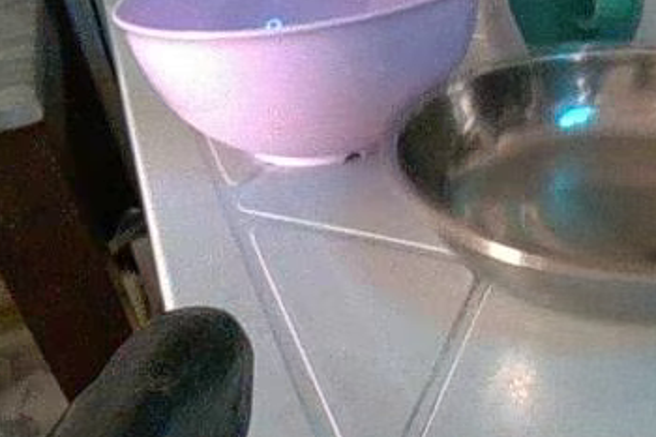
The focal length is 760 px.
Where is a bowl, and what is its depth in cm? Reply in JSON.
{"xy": [295, 53], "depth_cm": 24.1}
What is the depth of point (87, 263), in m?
0.497
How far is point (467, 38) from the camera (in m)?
0.263
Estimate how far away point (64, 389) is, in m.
0.548
